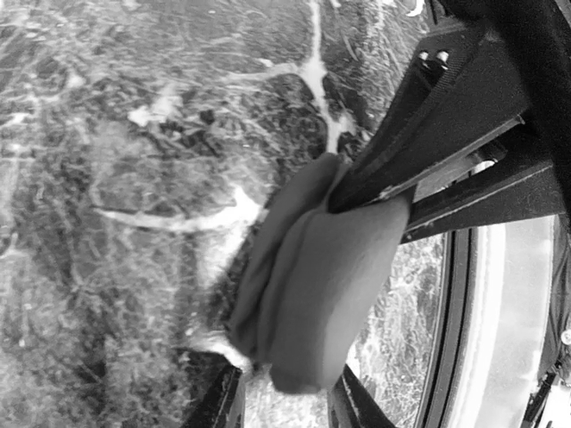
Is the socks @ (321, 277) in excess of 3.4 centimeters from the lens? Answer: Yep.
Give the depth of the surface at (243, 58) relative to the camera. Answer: The surface at (243, 58) sits about 10.5 centimeters away.
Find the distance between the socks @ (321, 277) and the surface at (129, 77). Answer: About 8.5 centimeters apart.
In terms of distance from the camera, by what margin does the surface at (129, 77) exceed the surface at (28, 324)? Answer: 2.0 centimeters more distance.
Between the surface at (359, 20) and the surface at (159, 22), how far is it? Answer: Roughly 11.4 centimeters.
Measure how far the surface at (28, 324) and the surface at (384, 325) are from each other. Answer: Just about 14.6 centimeters.
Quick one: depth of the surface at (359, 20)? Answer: Its depth is about 14.6 centimeters.
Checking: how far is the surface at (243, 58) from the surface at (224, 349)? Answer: It comes to 10.5 centimeters.
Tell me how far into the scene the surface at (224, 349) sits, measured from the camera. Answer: It's 9.5 centimeters away.
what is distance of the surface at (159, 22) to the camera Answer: Looks like 8.8 centimeters.
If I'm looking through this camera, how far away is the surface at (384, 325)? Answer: The camera is 13.8 centimeters from the surface at (384, 325).
